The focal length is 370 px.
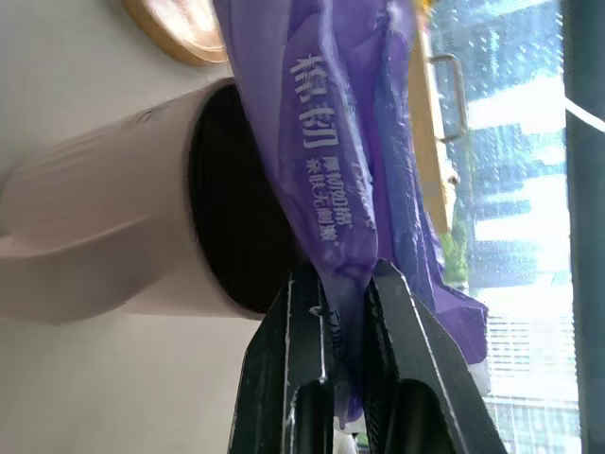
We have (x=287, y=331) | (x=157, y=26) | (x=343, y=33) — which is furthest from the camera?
(x=157, y=26)

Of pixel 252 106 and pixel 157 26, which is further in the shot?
pixel 157 26

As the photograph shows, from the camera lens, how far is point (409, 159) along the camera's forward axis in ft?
0.319

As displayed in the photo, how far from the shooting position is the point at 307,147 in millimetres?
72

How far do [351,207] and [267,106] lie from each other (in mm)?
27

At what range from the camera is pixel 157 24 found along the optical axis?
0.217 m

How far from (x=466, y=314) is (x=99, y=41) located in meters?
0.215

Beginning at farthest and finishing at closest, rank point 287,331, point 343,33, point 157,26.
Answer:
point 157,26
point 343,33
point 287,331

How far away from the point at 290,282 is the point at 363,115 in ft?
0.151

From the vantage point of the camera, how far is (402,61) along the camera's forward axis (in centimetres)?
10.0

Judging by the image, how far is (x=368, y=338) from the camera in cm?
7.0

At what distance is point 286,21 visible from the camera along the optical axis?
0.247ft

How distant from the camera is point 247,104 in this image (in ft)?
0.258

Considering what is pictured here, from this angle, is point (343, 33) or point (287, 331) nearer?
point (287, 331)

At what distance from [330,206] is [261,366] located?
3.1cm

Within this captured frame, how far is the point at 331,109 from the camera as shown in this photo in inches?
2.77

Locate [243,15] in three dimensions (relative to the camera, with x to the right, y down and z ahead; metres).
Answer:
(-0.011, -0.044, 0.078)

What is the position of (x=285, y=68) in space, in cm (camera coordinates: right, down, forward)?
(-0.2, -3.1, 7.4)

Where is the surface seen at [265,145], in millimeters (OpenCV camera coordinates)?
(-7, -17, 77)

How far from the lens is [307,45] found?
0.239 feet

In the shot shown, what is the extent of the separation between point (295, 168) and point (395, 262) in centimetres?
3.7

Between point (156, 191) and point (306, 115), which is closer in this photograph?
point (306, 115)
